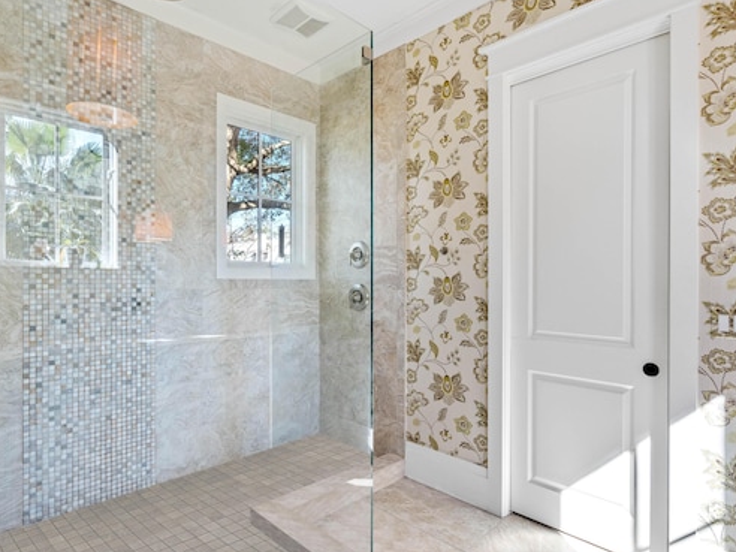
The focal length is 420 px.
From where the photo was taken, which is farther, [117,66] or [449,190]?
[449,190]

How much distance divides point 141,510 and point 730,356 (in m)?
2.31

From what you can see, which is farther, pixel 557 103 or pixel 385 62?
pixel 385 62

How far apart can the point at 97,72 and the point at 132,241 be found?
2.46 feet

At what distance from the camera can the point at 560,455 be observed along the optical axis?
198 centimetres

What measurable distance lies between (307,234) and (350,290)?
14.7 inches

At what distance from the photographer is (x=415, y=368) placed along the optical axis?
2.51m

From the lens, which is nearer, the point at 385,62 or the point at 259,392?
the point at 259,392

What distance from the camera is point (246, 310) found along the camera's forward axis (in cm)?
222

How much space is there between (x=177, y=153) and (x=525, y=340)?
77.0 inches

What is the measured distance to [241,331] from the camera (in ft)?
7.27

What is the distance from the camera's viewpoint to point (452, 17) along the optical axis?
2317mm

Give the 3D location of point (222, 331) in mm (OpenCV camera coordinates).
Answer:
(-777, 295, 2181)

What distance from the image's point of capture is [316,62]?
209 centimetres

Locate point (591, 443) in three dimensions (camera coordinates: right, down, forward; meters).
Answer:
(0.99, 0.75, 1.89)

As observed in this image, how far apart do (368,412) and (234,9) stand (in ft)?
6.59

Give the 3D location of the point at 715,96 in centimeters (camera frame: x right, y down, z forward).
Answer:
(124, -64, 155)

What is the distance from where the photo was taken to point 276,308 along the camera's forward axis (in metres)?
2.22

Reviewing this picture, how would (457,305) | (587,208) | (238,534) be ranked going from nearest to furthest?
(238,534)
(587,208)
(457,305)

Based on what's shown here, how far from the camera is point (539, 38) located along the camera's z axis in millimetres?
1981

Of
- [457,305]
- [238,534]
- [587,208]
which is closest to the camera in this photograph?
[238,534]

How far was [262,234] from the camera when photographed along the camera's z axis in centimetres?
218

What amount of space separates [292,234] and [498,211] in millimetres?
1051
